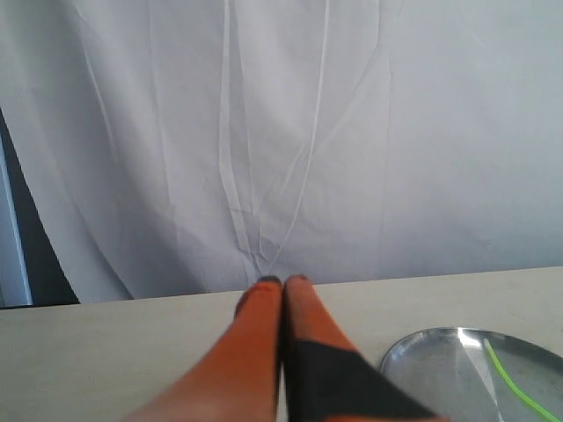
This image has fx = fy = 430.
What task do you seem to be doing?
It isn't clear from this one view, but it may involve the thin green item and the metal dish it's in.
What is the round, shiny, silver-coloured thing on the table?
A metal plate or tray
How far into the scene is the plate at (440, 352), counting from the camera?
0.523 m
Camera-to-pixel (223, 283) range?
0.784 m
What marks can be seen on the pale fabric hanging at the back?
It has creases and fold lines running down it.
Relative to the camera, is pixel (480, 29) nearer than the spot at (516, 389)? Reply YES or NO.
NO
